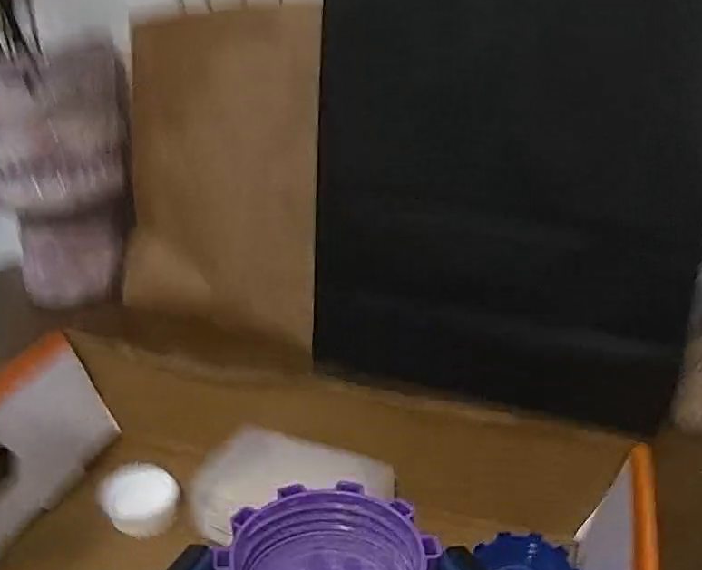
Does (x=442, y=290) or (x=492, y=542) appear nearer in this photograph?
(x=492, y=542)

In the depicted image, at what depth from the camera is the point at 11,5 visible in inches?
20.13

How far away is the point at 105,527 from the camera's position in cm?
32.7

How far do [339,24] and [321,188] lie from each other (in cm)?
11.2

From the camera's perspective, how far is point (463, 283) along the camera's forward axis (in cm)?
43.5

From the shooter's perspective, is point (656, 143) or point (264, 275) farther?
point (264, 275)

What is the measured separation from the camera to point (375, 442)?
341 mm

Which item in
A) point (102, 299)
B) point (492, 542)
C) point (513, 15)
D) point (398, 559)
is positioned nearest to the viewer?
point (398, 559)

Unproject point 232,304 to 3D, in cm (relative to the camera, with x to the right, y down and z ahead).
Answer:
(-9.5, 1.5, 53.9)

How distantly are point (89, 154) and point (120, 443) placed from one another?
276 mm

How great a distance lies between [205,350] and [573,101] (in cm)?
32.2

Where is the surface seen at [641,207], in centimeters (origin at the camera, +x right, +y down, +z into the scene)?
(17.0, -5.0, 37.2)

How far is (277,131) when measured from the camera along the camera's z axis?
0.489 metres

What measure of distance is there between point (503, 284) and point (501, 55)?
0.143 metres

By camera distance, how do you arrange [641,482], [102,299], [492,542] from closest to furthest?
[641,482], [492,542], [102,299]

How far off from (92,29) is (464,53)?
1.277ft

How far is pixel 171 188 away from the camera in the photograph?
1.823 feet

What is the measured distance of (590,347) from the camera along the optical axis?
413 millimetres

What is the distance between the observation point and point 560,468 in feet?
1.031

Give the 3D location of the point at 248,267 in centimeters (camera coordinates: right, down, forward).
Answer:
(-7.9, -1.4, 52.6)

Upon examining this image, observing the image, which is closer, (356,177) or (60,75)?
(356,177)

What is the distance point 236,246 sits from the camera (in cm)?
52.7

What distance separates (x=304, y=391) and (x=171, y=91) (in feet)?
1.025
